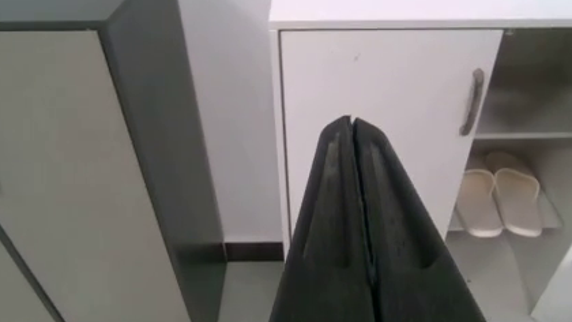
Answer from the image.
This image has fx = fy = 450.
Input: Range to the spot at pixel (267, 254), in cm? Tell me briefly.
Output: Roughly 113.7 cm.
Input: From the camera's viewpoint, is the spot at pixel (266, 130) closer in than the spot at pixel (112, 242)? Answer yes or no.
Output: No.
Input: which one closer to camera, the spot at pixel (463, 186) or the spot at pixel (417, 63)? Answer in a sentence.
Output: The spot at pixel (417, 63) is closest.
Input: Distance of the spot at pixel (417, 63) relative to the spot at pixel (267, 254), in cm? Answer in a sentence.
Output: It's about 75.2 cm.
Input: Of the spot at pixel (501, 150) and the spot at pixel (568, 165), which is a longer way from the camera? Answer in a sentence.
Output: It's the spot at pixel (501, 150).
